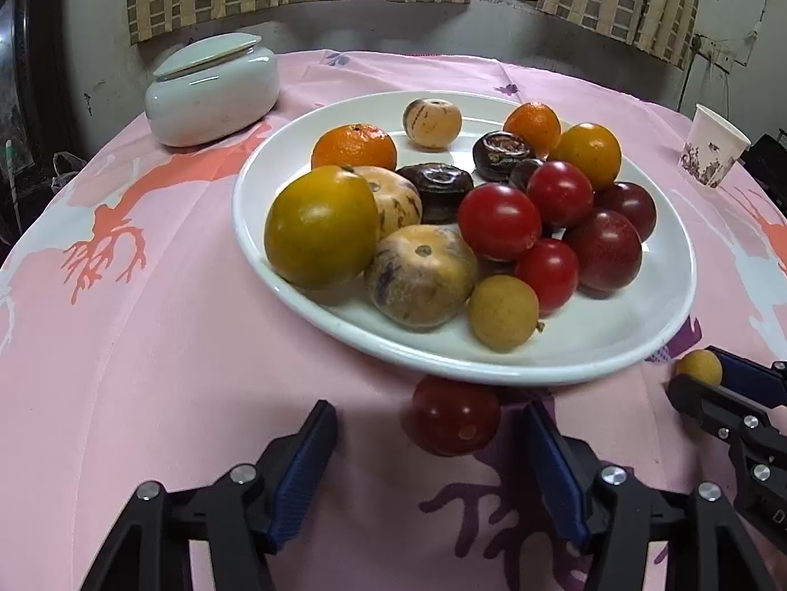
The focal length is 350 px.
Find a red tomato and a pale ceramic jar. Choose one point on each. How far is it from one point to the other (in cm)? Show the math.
Red tomato: pixel (497, 218), depth: about 12.1 cm
Pale ceramic jar: pixel (218, 84), depth: about 20.1 cm
Gap across the image: about 24.8 cm
Depth gap = 20.1 - 12.1 = 8.0 cm
Distance = sqrt(gap across the image^2 + depth gap^2) = sqrt(24.8^2 + 8.0^2) = 26.1 cm
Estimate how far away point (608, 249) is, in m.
0.135
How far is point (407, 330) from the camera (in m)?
0.130
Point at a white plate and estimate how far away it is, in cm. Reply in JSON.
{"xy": [589, 340], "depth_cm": 13.9}
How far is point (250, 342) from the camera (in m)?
0.132
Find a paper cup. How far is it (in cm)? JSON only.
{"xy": [707, 161], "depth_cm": 25.1}
